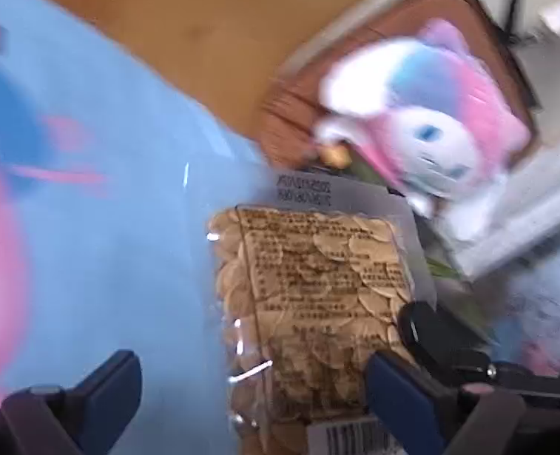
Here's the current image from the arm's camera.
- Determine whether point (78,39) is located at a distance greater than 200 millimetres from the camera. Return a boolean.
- true
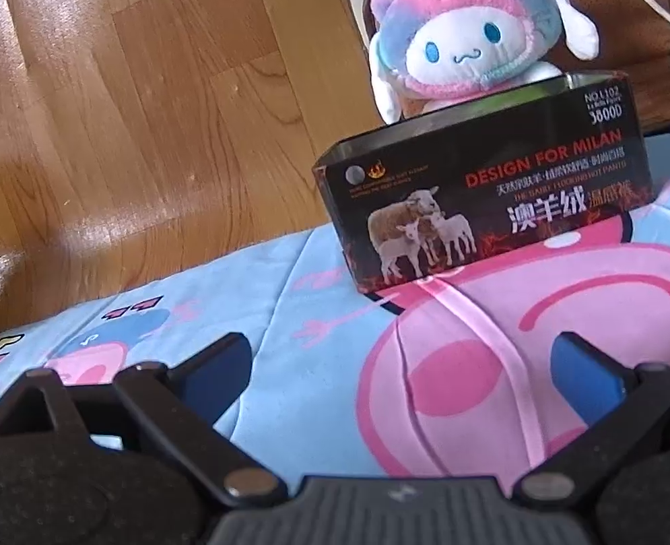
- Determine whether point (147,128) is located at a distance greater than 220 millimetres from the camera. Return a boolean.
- true
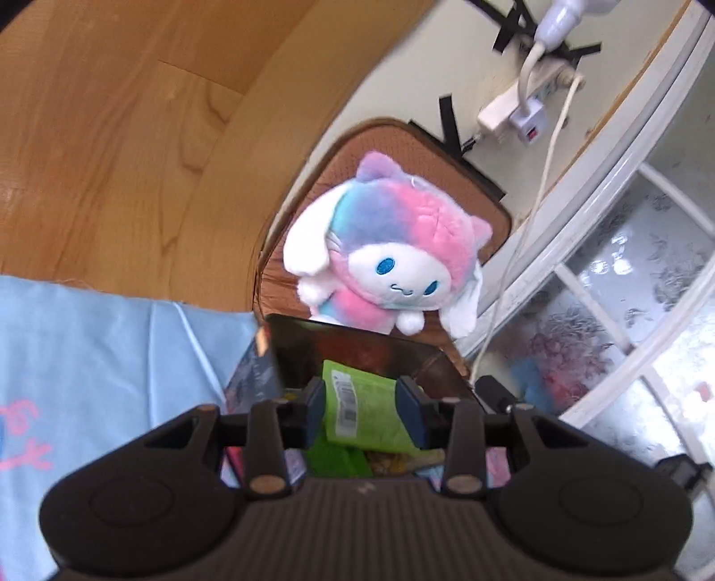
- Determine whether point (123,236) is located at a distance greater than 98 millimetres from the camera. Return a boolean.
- true
